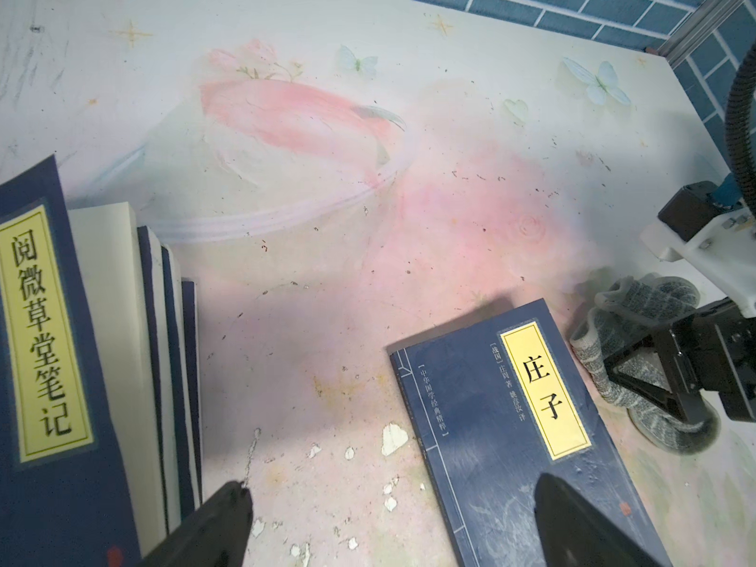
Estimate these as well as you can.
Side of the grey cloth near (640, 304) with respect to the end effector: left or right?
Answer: Right
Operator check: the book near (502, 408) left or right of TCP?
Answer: Right
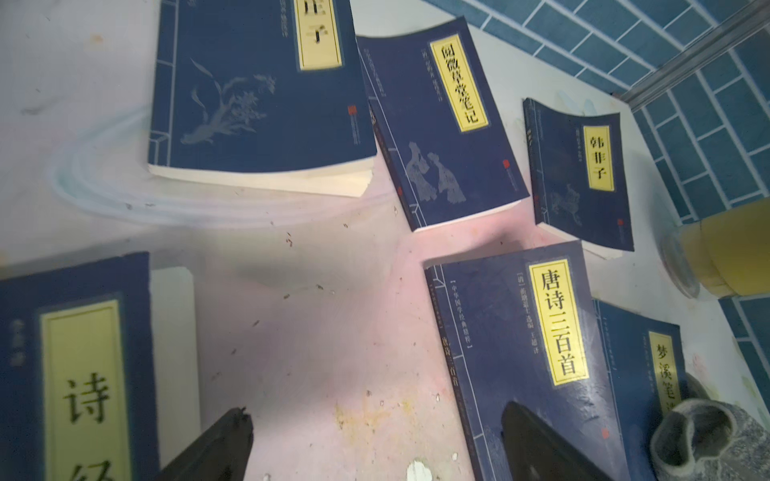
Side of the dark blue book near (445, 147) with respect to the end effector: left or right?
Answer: Right
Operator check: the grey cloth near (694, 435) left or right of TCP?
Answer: Right
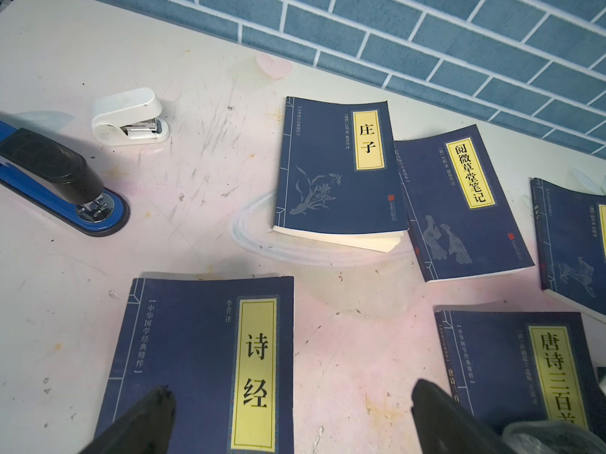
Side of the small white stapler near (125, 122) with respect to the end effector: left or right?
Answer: Left
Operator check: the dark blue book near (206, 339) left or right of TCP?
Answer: Left
